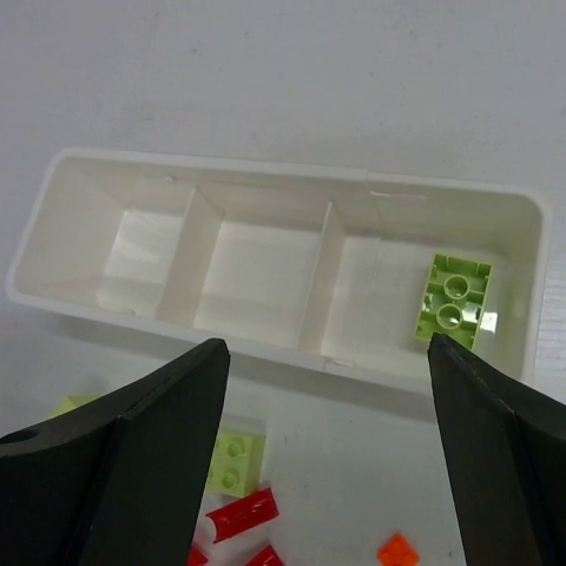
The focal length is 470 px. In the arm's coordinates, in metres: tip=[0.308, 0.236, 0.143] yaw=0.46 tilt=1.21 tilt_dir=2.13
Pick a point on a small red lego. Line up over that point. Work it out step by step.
Small red lego: pixel (254, 509)
Spot straight below the gripper: (368, 372)
Gap right in the image ≈ -0.076 m
Gap up in the image ≈ -0.063 m
Image right, in the arm's axes = (cos(yaw), sin(yaw)) = (cos(0.46), sin(0.46)) = (0.896, 0.444)
Image up, in the arm's axes = (-sin(yaw), cos(yaw)) = (-0.444, 0.896)
Move = gap right × image right + gap up × image up = -0.076 × (0.896, 0.444) + (-0.063) × (-0.444, 0.896) = (-0.040, -0.090) m
New position = tip + move = (0.308, 0.236) + (-0.040, -0.090) = (0.268, 0.146) m
Distance to move = √((-0.040)² + (-0.090)²) = 0.098 m
Lined up before moving (within 0.02 m)? 0.098 ≥ 0.02, so no
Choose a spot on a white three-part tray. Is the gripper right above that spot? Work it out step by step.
White three-part tray: pixel (298, 264)
Spot straight below the gripper: (368, 372)
Gap right in the image ≈ -0.053 m
Gap up in the image ≈ 0.075 m
Image right, in the arm's axes = (cos(yaw), sin(yaw)) = (cos(0.46), sin(0.46)) = (0.896, 0.444)
Image up, in the arm's axes = (-sin(yaw), cos(yaw)) = (-0.444, 0.896)
Move = gap right × image right + gap up × image up = -0.053 × (0.896, 0.444) + 0.075 × (-0.444, 0.896) = (-0.081, 0.044) m
New position = tip + move = (0.308, 0.236) + (-0.081, 0.044) = (0.227, 0.280) m
Distance to move = √((-0.081)² + 0.044²) = 0.092 m
Lined up (within 0.02 m)? 0.092 ≥ 0.02, so no
